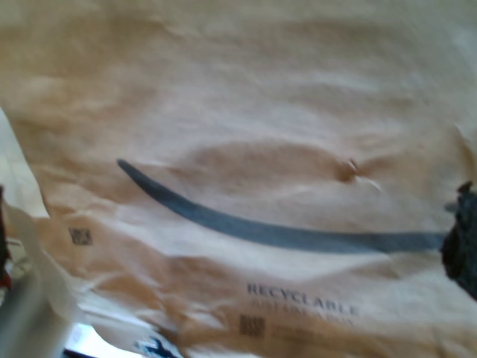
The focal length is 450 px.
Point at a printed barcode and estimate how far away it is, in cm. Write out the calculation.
Pixel: (252, 326)
Edges: (240, 325), (265, 328)
Size in the image = √((265 - 240)² + (328 - 325)²) = 25 px
Actual size ≈ 2.3 cm
Distance from the camera = focal length × actual size / size in the image = 450 × 2.3 / 25 = 41.4 cm
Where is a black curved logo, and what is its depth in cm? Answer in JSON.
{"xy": [261, 233], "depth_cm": 32.7}
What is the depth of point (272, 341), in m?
0.418
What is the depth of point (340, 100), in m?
0.241
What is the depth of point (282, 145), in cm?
27.0
